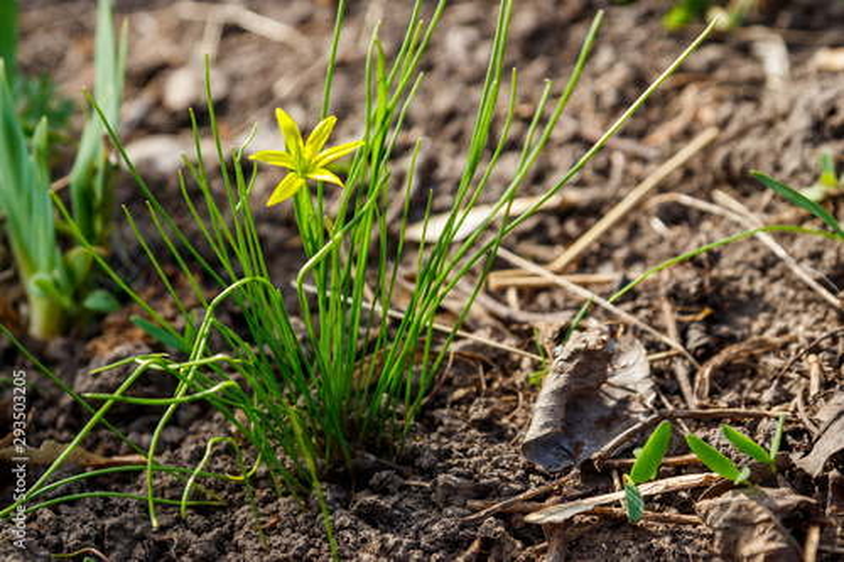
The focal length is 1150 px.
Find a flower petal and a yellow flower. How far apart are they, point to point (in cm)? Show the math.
Flower petal: pixel (289, 134), depth: about 25.7 cm
Yellow flower: pixel (302, 156), depth: about 25.7 cm
Gap in the image plane: about 0.6 cm
Depth gap = 25.7 - 25.7 = 0.0 cm
Straight-line distance = sqrt(gap in the image plane^2 + depth gap^2) = sqrt(0.6^2 + 0.0^2) = 0.6 cm
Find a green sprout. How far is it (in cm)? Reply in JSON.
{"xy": [645, 470], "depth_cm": 26.9}
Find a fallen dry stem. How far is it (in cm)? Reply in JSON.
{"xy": [591, 512], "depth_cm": 28.4}
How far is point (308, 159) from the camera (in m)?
0.258
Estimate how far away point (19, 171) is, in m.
0.357
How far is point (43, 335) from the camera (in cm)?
37.9
